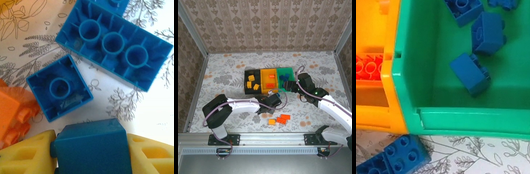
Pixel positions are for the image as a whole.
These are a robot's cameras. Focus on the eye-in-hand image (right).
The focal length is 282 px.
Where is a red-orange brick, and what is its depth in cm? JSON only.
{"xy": [364, 67], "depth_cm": 30.3}
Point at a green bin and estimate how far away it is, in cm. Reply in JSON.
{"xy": [429, 31], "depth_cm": 28.4}
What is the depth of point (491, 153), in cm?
25.3
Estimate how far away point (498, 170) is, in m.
0.246
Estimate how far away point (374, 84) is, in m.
0.300
